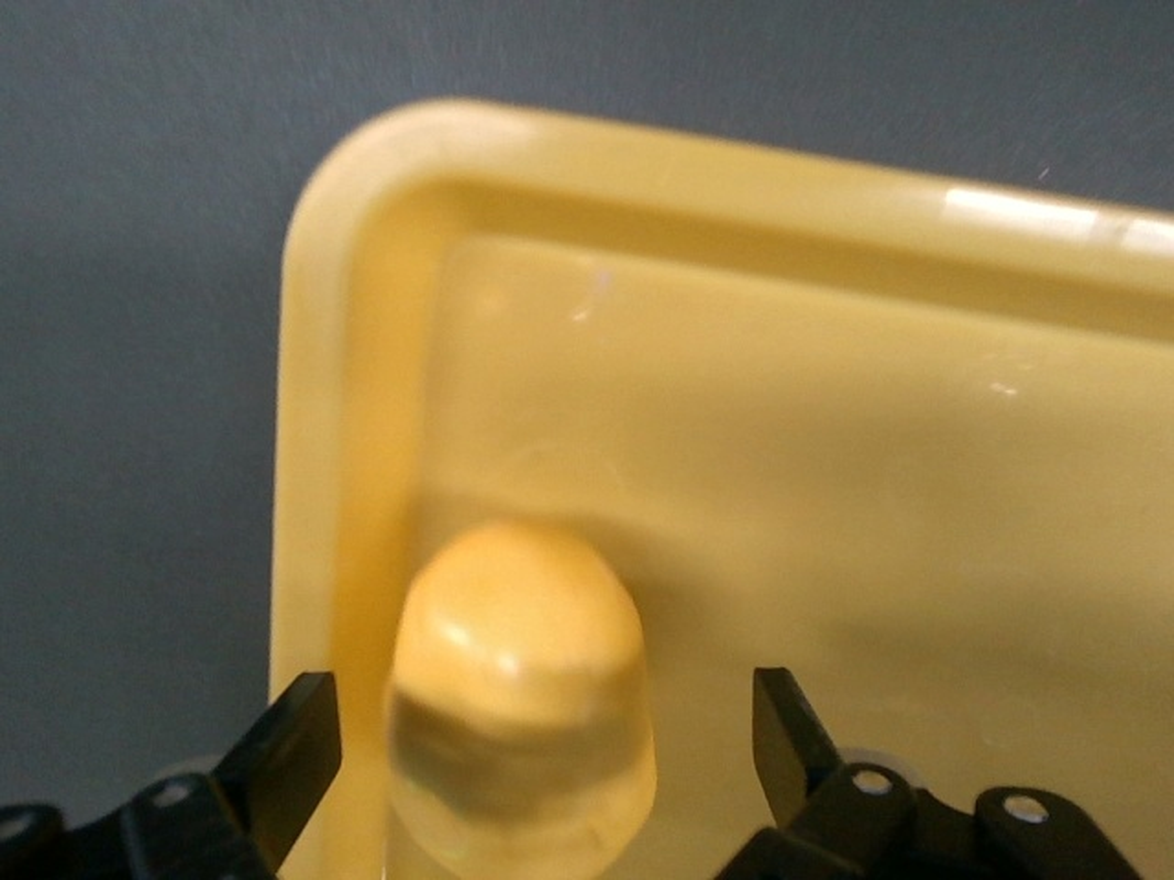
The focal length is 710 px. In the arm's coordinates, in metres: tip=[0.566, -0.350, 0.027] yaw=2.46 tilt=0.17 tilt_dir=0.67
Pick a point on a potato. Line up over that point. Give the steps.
Potato: at (520, 688)
Where the gripper would land: (548, 716)
Error right in the picture ≈ -0.003 m
Error up in the picture ≈ 0.020 m
Picture right, in the arm's axes = (cos(yaw), sin(yaw)) = (cos(2.46), sin(2.46)) = (-0.777, 0.630)
Picture up, in the arm's axes = (-sin(yaw), cos(yaw)) = (-0.630, -0.777)
Move = error right * picture right + error up * picture up = -0.003 * (-0.777, 0.630) + 0.020 * (-0.630, -0.777) = (-0.010, -0.017) m
Target = tip + move = (0.566, -0.350) + (-0.010, -0.017) = (0.556, -0.367) m
Length of the move = sqrt((-0.010)^2 + (-0.017)^2) = 0.01972 m
Already lined up (within 0.02 m)? 0.01972 < 0.02, so yes
